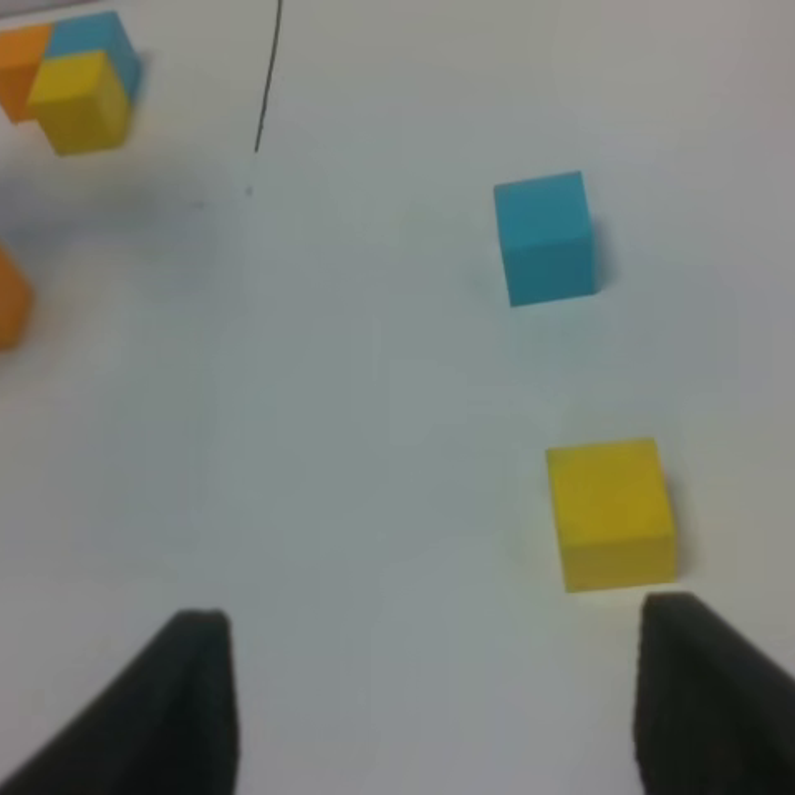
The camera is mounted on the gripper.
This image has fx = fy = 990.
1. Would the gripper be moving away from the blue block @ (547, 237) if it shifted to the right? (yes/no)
no
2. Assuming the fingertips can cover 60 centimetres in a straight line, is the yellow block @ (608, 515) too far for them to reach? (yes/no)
no
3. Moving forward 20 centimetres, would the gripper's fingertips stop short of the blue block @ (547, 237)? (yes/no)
yes
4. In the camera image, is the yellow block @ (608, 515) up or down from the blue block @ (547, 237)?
down
